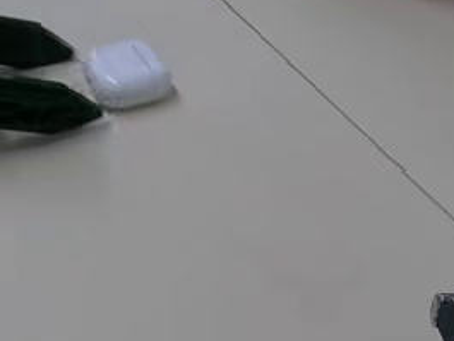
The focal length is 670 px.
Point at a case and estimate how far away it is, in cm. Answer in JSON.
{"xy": [129, 72], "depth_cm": 39.1}
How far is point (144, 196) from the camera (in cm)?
33.2
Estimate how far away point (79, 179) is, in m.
0.34
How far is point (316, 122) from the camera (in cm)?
37.2
